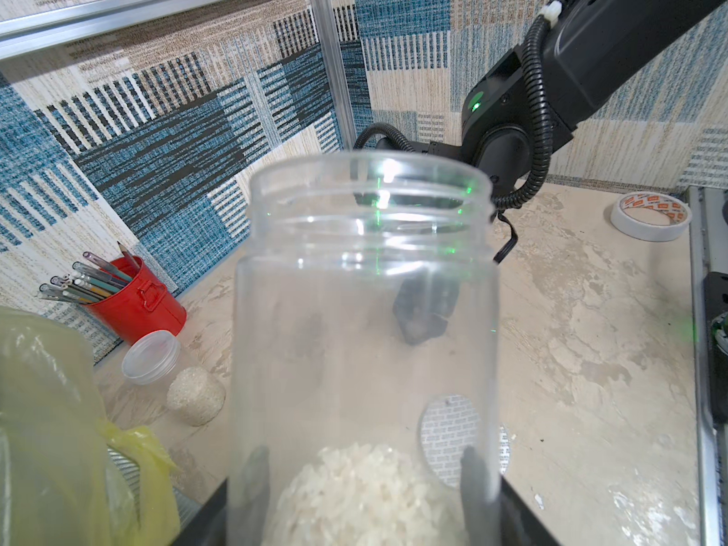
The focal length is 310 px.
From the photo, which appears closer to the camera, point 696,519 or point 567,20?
point 567,20

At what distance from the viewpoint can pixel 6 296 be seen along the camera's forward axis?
1.418ft

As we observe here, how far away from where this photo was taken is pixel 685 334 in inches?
13.63

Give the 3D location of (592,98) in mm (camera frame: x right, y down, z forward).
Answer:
(149, -106, 193)

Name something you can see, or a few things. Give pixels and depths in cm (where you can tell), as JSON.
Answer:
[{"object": "tape roll", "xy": [651, 214], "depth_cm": 46.5}, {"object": "clear jar", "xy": [362, 284]}]

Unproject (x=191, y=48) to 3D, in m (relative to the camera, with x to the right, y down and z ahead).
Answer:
(-0.293, -0.359, 0.516)

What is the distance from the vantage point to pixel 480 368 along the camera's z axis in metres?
0.067

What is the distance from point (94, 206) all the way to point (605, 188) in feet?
2.931

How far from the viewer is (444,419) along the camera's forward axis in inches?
2.50

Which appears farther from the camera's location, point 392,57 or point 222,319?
point 392,57

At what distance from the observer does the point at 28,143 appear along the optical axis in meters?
0.406

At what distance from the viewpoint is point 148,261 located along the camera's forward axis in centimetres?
56.1

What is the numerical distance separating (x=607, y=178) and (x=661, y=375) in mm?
395

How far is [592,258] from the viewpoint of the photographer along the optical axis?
436 mm

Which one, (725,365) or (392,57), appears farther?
(392,57)

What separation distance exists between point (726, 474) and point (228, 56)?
845 mm

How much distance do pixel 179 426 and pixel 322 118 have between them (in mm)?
696

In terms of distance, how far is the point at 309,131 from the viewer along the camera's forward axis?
0.770 m
